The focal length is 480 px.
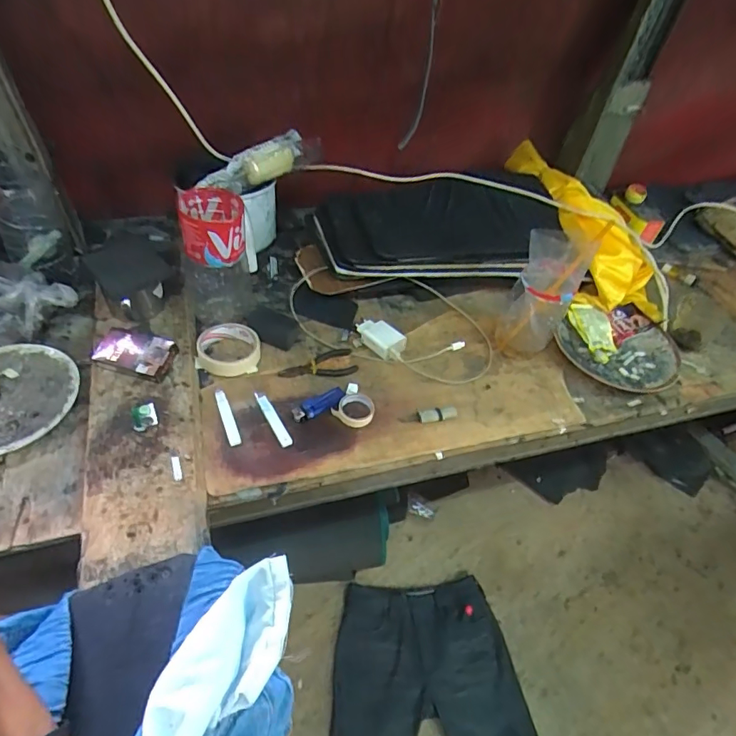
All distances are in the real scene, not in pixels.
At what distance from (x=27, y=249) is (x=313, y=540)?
0.847 m

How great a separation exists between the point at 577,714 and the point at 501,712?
19.2cm

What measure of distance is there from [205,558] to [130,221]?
0.619 meters

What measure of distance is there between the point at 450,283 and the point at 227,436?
0.461 m

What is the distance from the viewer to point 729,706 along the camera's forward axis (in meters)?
1.204

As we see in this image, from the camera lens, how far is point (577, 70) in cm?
104.2

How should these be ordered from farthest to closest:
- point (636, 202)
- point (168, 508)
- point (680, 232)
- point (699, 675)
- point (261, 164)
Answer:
point (699, 675)
point (680, 232)
point (636, 202)
point (261, 164)
point (168, 508)

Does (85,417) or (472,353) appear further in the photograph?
(472,353)

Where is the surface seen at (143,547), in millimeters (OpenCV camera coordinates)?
(-239, 191, 516)

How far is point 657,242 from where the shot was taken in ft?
3.366

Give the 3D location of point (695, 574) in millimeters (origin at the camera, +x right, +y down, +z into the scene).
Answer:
(955, 602, 1413)

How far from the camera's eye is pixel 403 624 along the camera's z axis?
122.4cm

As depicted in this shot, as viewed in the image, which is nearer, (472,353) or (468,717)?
(472,353)

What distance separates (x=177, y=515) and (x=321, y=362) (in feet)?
0.943

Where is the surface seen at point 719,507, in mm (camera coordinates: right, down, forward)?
(1115, 443, 1539)

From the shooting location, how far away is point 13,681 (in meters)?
0.316

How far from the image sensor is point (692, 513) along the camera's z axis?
5.003 ft

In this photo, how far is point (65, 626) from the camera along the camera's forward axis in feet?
1.471

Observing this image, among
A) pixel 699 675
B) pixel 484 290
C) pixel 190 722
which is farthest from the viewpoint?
pixel 699 675

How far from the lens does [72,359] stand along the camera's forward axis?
2.136 feet

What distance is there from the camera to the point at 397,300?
84.0cm

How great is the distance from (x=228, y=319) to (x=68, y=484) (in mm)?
307

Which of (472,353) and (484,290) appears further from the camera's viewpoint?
(484,290)
